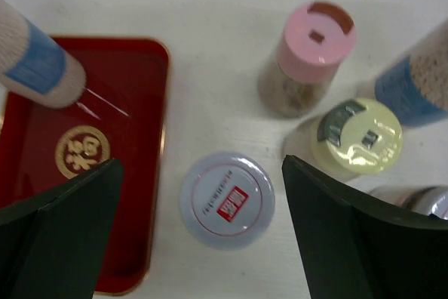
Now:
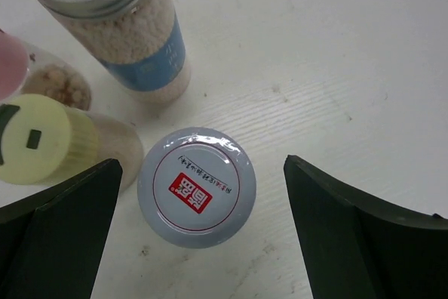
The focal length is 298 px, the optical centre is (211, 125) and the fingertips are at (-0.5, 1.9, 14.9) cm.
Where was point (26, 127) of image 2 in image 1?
[365, 127]
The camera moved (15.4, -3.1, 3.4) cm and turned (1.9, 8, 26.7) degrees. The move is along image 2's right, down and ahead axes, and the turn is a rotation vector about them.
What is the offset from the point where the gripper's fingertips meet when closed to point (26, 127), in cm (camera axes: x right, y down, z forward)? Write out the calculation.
In image 1: (365, 127)
Lens distortion: small
Corrected for the turn = (365, 127) rotated by (-1.9, -8, -26.7) degrees = (304, 80)
Parallax in x = 304 - 26 = 278 px
Pixels from centre = 304 - 211 = 93 px
Depth = (focal length * move right - pixels from centre * move ahead) / parallax = (298 * 15.4 - 93 * 3.4) / 278 = (4589.2 - 316.2) / 278 = 4273 / 278 = 15.4 cm
Right of the camera = (x - centre x) * depth / focal length = (26 - 211) * 15.4 / 298 = -9.6 cm
Down from the camera = (y - centre y) * depth / focal length = (127 - 125) * 15.4 / 298 = 0.1 cm
Offset = (right, down, depth) - fingertips = (-9.6, 0.1, 15.4) - (-0.5, 1.9, 14.9) = (-9.1, -1.8, 0.5) cm
Would closing now pinch that exact spot? no
